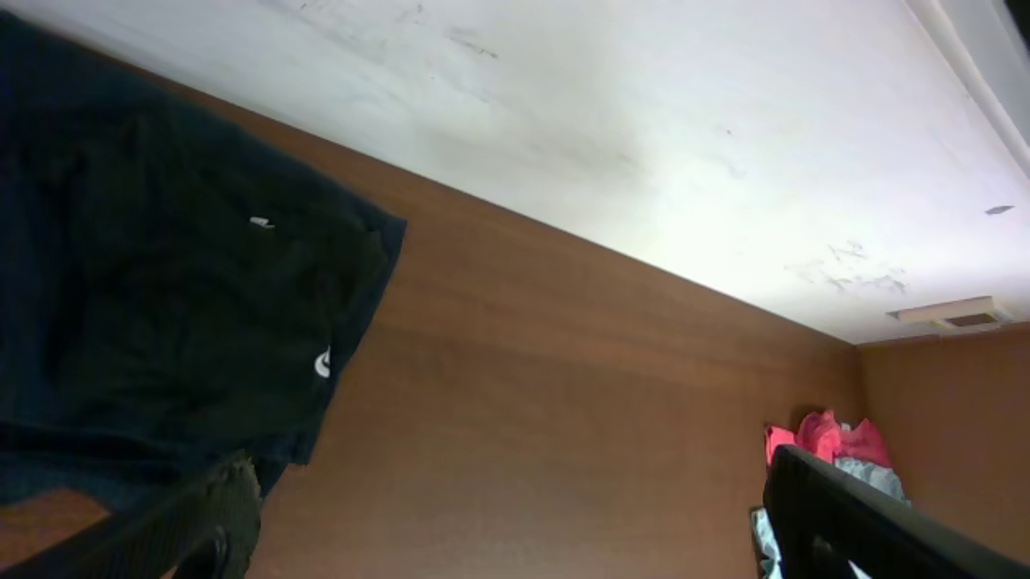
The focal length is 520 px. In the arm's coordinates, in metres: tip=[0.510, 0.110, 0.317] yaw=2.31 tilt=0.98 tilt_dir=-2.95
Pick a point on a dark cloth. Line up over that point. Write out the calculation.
Dark cloth: at (198, 262)
Spot straight below the gripper: (210, 467)
Offset right in the picture ≈ -0.036 m
Offset up in the picture ≈ 0.118 m
Picture right, in the arm's axes = (cos(yaw), sin(yaw)) = (cos(2.31), sin(2.31)) = (-0.674, 0.739)
Picture up, in the arm's axes = (-sin(yaw), cos(yaw)) = (-0.739, -0.674)
Move = offset right × picture right + offset up × picture up = -0.036 × (-0.674, 0.739) + 0.118 × (-0.739, -0.674) = (-0.063, -0.106) m
Target = tip + move = (0.510, 0.110) + (-0.063, -0.106) = (0.447, 0.004) m
Length of the move = √((-0.063)² + (-0.106)²) = 0.123 m
Lined up already (within 0.02 m)? 0.123 ≥ 0.02, so no
